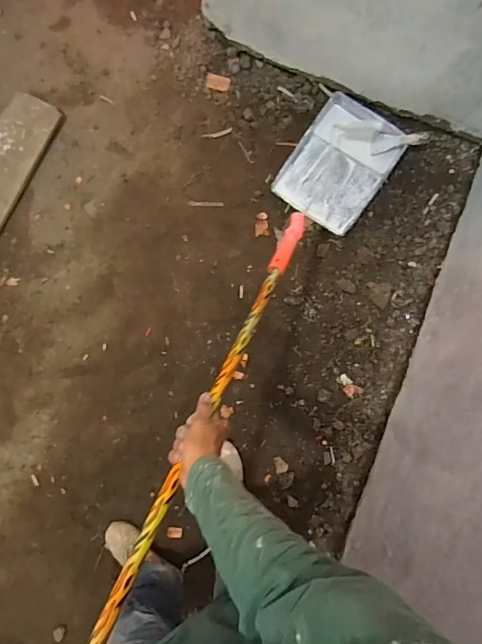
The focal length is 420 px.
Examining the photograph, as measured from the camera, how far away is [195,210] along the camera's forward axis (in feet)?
4.22

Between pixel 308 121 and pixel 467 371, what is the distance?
86.9cm

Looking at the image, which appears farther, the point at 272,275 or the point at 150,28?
the point at 150,28

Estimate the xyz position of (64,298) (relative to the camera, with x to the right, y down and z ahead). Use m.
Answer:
(-0.533, -0.070, 1.274)

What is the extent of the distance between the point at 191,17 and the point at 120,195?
0.58 m

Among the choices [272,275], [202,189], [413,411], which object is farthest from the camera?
[202,189]

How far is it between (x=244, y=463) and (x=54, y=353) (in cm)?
64.5

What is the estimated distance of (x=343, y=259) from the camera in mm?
1300

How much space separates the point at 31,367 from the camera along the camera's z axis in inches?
49.07

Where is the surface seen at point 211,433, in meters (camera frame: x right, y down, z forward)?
(-0.042, 0.157, 0.594)

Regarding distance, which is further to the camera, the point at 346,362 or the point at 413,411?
the point at 346,362

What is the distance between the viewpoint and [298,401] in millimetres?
1265

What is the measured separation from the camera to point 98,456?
4.051 feet

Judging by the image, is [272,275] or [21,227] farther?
[21,227]

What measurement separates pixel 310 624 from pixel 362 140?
1.27 metres

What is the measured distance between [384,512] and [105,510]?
76.7 cm

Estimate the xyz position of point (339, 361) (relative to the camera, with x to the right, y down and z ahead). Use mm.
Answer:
(301, 120, 1289)

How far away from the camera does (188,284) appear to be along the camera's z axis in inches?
50.64

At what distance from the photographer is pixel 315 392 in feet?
4.17

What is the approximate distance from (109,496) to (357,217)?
3.598 ft

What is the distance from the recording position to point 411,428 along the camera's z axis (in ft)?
3.42

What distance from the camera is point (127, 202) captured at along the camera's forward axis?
4.268 ft

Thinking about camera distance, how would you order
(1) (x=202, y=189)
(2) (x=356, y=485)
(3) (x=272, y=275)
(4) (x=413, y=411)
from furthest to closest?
(1) (x=202, y=189) → (2) (x=356, y=485) → (4) (x=413, y=411) → (3) (x=272, y=275)
